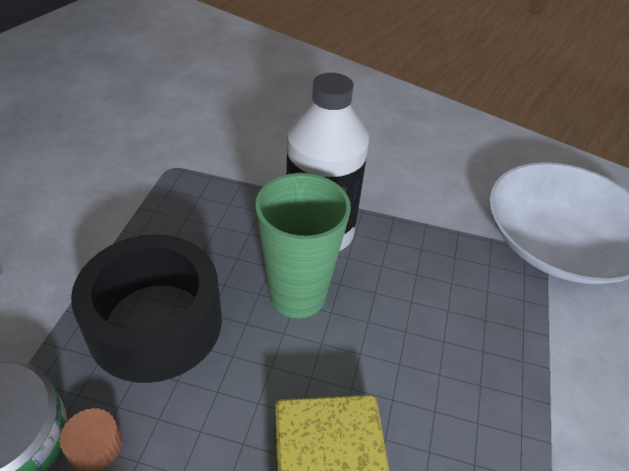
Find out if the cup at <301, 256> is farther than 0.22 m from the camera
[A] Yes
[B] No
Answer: A
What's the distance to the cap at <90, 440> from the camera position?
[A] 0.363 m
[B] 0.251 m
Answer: A
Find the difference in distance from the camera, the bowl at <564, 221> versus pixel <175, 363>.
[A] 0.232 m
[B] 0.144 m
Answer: B
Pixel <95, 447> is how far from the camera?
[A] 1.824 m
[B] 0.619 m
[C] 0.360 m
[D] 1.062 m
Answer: C
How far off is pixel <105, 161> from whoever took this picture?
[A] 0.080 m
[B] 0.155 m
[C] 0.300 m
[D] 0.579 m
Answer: D
